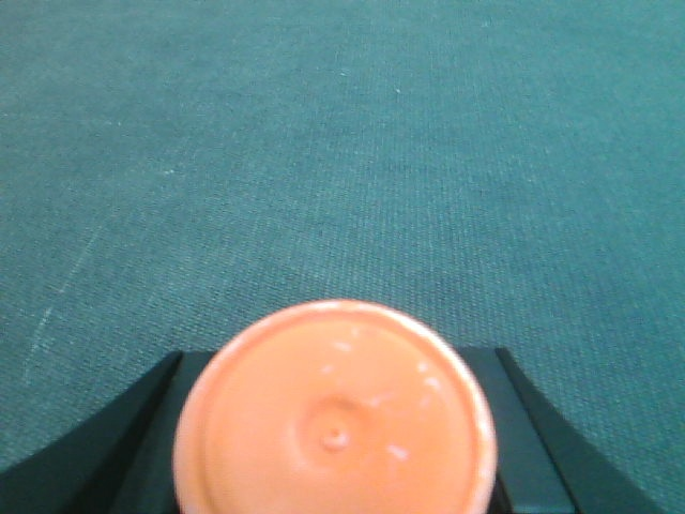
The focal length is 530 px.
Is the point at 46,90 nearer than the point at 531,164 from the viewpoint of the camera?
No

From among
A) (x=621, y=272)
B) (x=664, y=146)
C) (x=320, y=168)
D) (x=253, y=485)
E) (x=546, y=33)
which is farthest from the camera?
(x=546, y=33)

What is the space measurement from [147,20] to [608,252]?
0.29m

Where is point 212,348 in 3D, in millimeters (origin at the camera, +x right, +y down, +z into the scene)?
(-39, 37, 175)

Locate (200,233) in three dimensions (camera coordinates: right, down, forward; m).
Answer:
(-0.052, 0.000, 0.211)

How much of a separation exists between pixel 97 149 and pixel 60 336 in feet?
0.33

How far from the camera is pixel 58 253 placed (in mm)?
203

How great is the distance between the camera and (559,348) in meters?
0.18

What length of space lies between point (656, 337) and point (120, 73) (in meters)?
0.28

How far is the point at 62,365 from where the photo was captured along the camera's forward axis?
0.17 meters

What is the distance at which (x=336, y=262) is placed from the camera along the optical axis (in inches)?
8.00

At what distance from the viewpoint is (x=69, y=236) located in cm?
21.0

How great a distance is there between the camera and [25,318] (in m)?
0.18

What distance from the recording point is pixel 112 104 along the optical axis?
0.27 meters

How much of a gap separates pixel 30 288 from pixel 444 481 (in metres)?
0.17

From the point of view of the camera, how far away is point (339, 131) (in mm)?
261

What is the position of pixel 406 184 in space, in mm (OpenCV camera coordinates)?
(33, -22, 235)

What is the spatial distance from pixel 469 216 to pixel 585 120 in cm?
10.2

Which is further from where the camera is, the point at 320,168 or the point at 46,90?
the point at 46,90

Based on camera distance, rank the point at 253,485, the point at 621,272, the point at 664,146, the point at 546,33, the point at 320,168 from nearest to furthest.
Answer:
the point at 253,485 → the point at 621,272 → the point at 320,168 → the point at 664,146 → the point at 546,33

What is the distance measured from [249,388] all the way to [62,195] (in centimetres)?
17.9

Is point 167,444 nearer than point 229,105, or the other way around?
point 167,444

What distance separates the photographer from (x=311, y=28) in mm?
331
